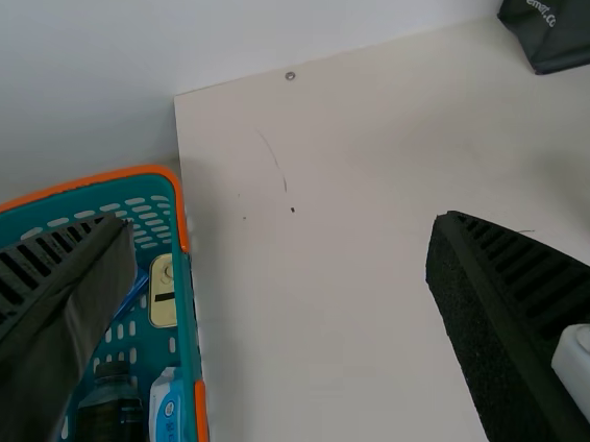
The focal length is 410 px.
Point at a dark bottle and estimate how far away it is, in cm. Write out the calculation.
Pixel: (111, 402)
Edges: (80, 401), (140, 401)
Span in the image = 140 − 80 = 60 px
True span ≈ 6.8 cm
Distance = focal length × true span ÷ span in the image = 410 × 6.8 ÷ 60 = 46.5 cm
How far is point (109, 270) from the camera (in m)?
0.10
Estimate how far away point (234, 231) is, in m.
0.48
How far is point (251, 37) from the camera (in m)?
0.53
